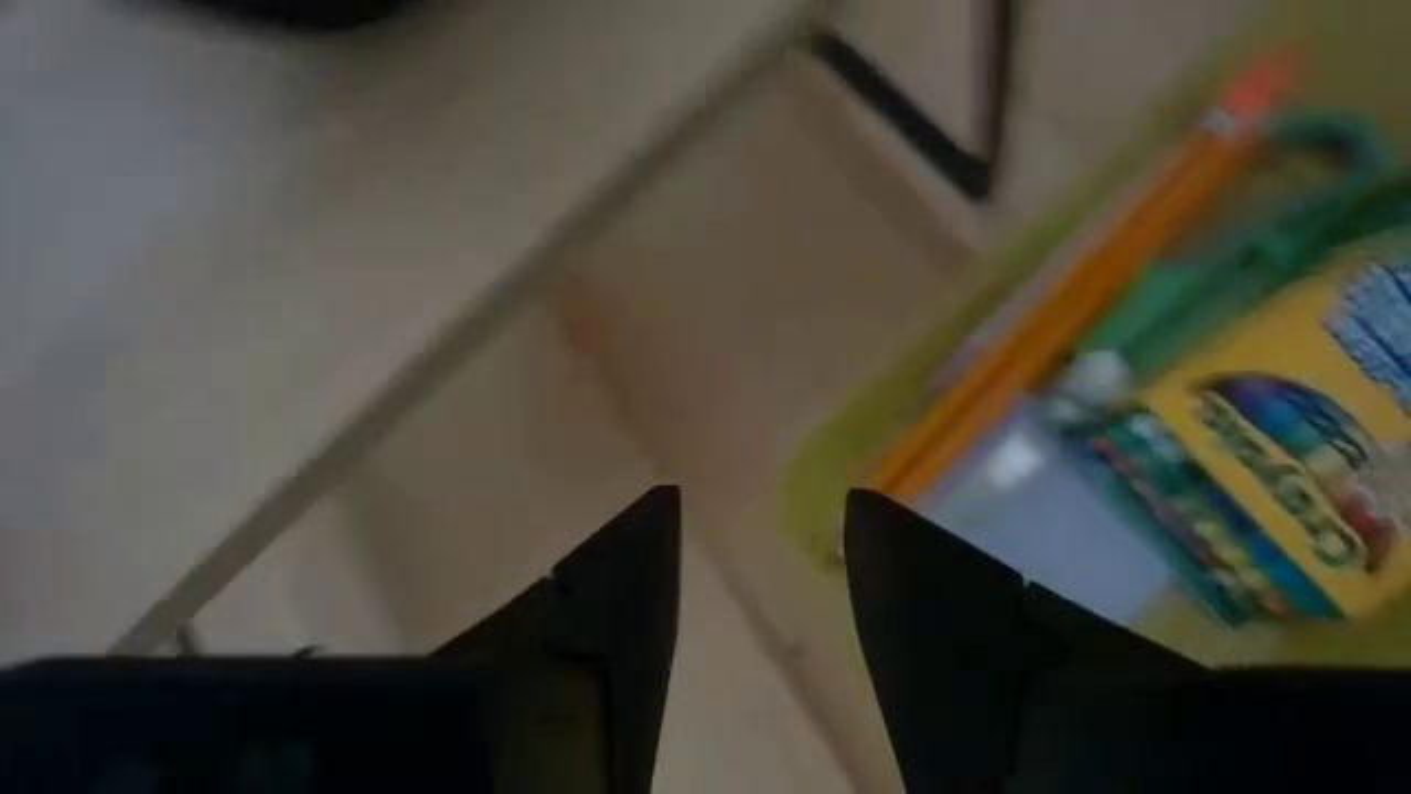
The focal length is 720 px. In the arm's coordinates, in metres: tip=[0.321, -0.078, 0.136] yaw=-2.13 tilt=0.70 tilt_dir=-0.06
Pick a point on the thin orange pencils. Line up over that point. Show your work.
Thin orange pencils: pixel (1092, 298)
Going straight down, the gripper lands at: (906, 559)
Error right in the picture ≈ 0.066 m
Error up in the picture ≈ 0.080 m
Picture right, in the arm's axes = (cos(yaw), sin(yaw)) = (cos(-2.13), sin(-2.13)) = (-0.531, -0.848)
Picture up, in the arm's axes = (-sin(yaw), cos(yaw)) = (0.848, -0.531)
Move = error right × picture right + error up × picture up = 0.066 × (-0.531, -0.848) + 0.080 × (0.848, -0.531) = (0.033, -0.098) m
New position = tip + move = (0.321, -0.078) + (0.033, -0.098) = (0.354, -0.176) m
Length of the move = √(0.033² + (-0.098)²) = 0.103 m
Lined up already (within 0.02 m)? 0.103 ≥ 0.02, so no
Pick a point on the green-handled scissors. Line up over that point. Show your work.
Green-handled scissors: pixel (1268, 232)
Going straight down, the gripper lands at: (906, 559)
Error right in the picture ≈ 0.115 m
Error up in the picture ≈ 0.093 m
Picture right, in the arm's axes = (cos(yaw), sin(yaw)) = (cos(-2.13), sin(-2.13)) = (-0.531, -0.848)
Picture up, in the arm's axes = (-sin(yaw), cos(yaw)) = (0.848, -0.531)
Move = error right × picture right + error up × picture up = 0.115 × (-0.531, -0.848) + 0.093 × (0.848, -0.531) = (0.018, -0.147) m
New position = tip + move = (0.321, -0.078) + (0.018, -0.147) = (0.339, -0.225) m
Length of the move = √(0.018² + (-0.147)²) = 0.148 m
Lined up already (within 0.02 m)? 0.148 ≥ 0.02, so no
